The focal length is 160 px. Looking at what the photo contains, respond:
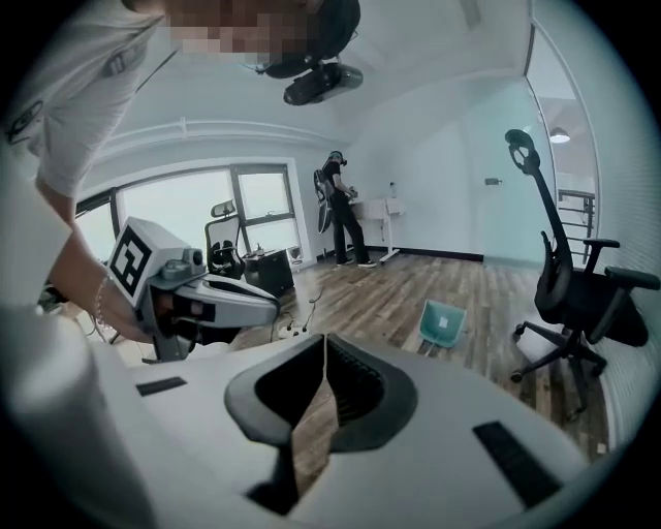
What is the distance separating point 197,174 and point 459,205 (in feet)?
12.00

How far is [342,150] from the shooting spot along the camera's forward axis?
268.2cm

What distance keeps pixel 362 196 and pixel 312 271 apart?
5.350 feet

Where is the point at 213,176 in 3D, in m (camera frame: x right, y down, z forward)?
(-1.724, -1.245, 1.832)

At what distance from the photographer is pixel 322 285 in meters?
1.86

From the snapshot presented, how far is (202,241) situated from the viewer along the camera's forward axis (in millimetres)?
1879

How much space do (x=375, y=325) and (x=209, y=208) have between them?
256.1 cm

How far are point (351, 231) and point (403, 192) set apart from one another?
1038 millimetres

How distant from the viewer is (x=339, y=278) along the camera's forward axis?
6.503 ft

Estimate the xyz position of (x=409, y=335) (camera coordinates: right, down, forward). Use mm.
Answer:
(527, 496, 897)

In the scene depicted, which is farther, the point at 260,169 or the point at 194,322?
the point at 260,169

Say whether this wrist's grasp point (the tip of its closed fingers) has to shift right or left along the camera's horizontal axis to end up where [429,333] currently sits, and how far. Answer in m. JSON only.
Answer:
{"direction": "right", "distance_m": 0.634}

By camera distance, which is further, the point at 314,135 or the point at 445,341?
the point at 314,135

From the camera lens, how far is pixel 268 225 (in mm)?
2478

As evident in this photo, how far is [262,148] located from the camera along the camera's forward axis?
193.2cm

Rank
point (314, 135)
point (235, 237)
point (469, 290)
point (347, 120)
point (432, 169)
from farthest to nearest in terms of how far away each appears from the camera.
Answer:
1. point (347, 120)
2. point (314, 135)
3. point (432, 169)
4. point (235, 237)
5. point (469, 290)

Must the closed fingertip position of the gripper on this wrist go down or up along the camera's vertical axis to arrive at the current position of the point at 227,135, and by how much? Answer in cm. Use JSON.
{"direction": "up", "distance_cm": 164.7}

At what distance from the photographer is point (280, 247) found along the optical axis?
104.66 inches

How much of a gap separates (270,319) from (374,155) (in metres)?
2.91

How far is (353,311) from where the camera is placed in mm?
1264

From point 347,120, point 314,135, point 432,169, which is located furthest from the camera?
point 347,120

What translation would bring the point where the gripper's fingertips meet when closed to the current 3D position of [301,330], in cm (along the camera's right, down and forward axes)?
(-20.3, 47.1, 98.5)

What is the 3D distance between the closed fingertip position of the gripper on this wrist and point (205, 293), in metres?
0.12

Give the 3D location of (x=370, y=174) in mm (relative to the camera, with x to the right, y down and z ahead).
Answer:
(710, -1487, 2450)

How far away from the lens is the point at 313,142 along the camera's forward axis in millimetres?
2254

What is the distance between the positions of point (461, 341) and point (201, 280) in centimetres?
121.3

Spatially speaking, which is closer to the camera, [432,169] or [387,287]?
[387,287]
